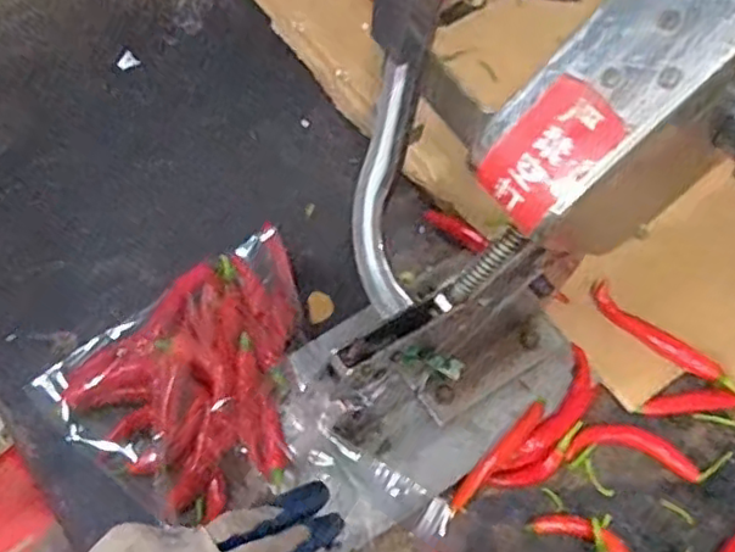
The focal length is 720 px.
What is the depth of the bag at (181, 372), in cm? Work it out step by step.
Edges: (38, 405), (281, 237)
Physical size ≈ 22.1 cm
Apparent size = √((281 - 38)² + (405 - 237)²) = 295 px
Depth = focal length × physical size / apparent size = 720 × 22.1 / 295 = 53.9 cm
